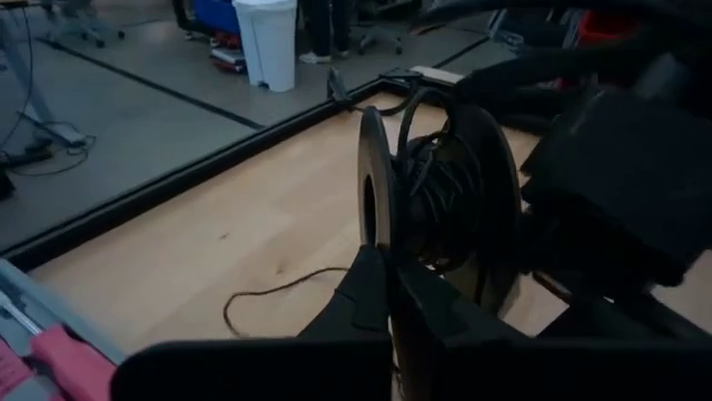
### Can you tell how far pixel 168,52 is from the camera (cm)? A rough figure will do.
Maybe 342cm.

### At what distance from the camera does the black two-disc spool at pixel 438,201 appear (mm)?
Roughly 125mm.

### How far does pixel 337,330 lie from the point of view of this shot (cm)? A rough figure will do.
It's 6cm away.

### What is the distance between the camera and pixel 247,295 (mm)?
Depth: 284mm.

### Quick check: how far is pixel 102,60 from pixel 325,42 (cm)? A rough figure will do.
Somewhere around 200cm.

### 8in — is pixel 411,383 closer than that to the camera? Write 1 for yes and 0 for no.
1

